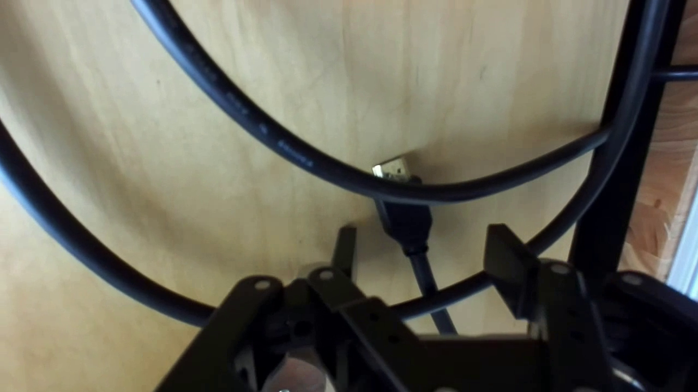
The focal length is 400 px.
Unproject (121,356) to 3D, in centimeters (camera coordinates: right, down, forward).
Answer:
(-8.3, 5.7, 14.4)

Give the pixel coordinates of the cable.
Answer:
[262,128]

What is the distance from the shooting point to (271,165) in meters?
0.139

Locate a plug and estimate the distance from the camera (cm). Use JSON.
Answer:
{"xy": [404, 220], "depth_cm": 15.4}

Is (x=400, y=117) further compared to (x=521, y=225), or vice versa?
(x=521, y=225)

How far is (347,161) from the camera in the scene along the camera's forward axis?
0.495 feet

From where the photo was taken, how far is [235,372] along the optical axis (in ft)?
0.279

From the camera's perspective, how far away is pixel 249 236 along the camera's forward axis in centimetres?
14.6

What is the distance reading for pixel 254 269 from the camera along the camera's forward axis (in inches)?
5.99

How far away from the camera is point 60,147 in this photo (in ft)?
0.366

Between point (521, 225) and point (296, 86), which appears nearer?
point (296, 86)

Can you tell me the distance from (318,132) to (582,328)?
0.097m

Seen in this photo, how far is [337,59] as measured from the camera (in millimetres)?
134

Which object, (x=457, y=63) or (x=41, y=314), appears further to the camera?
(x=457, y=63)

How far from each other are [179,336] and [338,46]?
12.0 cm

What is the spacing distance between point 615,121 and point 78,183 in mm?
209

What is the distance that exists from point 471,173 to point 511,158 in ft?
0.075

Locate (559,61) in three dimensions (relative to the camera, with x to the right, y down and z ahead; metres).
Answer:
(0.091, -0.060, 0.176)

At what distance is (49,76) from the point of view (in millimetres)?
105
